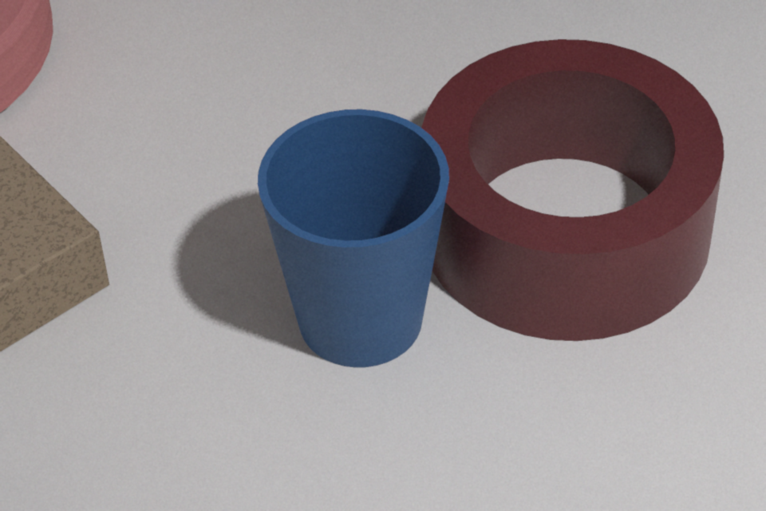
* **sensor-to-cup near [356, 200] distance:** 70.5 cm
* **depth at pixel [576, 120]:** 75.4 cm
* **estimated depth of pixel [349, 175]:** 69.8 cm
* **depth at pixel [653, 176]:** 74.5 cm
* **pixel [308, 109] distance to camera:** 79.3 cm
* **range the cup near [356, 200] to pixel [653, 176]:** 12.2 cm
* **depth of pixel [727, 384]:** 69.3 cm
